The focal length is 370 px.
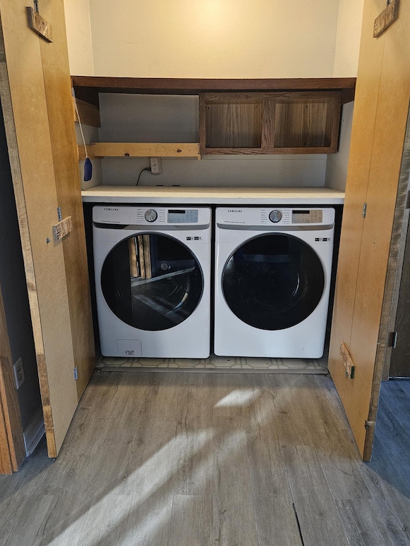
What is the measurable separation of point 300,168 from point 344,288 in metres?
1.13

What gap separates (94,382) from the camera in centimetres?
202

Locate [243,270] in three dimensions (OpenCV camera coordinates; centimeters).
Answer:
(21, -1, 201)

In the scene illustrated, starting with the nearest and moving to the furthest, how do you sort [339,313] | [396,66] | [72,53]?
[396,66], [339,313], [72,53]

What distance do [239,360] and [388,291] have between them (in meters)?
1.10

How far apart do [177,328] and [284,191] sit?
3.33 feet

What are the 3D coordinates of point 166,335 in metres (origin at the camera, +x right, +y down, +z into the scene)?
(-0.22, 0.36, 2.12)

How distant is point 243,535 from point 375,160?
1.41m

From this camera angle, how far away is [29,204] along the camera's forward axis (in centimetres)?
125

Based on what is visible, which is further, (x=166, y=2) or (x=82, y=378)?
(x=166, y=2)

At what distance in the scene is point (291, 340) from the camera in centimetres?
212

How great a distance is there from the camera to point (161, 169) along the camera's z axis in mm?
2578

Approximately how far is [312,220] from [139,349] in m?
1.21

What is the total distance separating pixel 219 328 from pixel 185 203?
2.39 ft

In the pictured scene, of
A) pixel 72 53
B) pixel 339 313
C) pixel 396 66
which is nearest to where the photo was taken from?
pixel 396 66

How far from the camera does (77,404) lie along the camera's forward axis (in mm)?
1828

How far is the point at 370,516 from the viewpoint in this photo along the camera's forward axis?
1.29m

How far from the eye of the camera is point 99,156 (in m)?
2.36

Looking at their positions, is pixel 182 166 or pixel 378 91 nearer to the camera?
pixel 378 91

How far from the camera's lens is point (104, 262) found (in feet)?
6.60

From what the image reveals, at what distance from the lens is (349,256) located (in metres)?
1.73

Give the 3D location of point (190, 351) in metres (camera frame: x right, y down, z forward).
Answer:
(-0.08, 0.45, 2.15)

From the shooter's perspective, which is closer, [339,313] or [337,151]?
[339,313]
